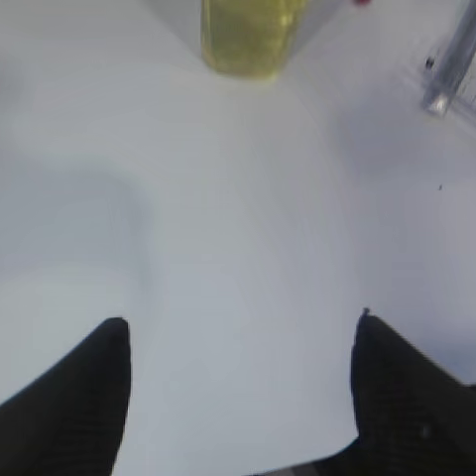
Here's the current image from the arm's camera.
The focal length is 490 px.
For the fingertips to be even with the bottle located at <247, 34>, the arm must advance 20.8 cm.
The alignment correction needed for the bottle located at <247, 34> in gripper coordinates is 0.5 cm to the right and 7.3 cm up.
